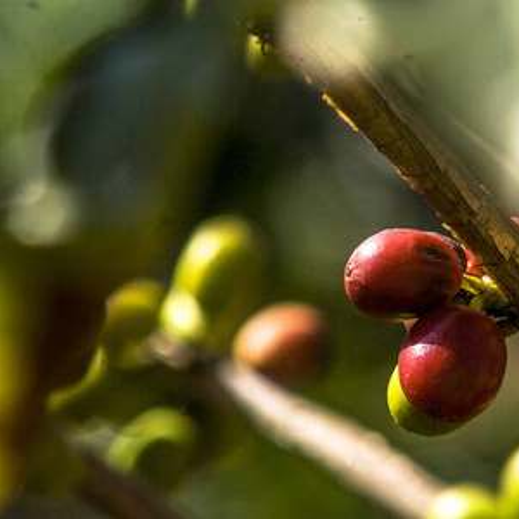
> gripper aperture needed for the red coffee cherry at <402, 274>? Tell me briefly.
1.1 cm or so.
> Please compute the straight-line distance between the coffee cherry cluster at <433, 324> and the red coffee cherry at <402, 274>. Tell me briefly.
approx 0.7 cm
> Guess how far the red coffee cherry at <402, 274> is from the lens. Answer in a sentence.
That's 18.3 cm.
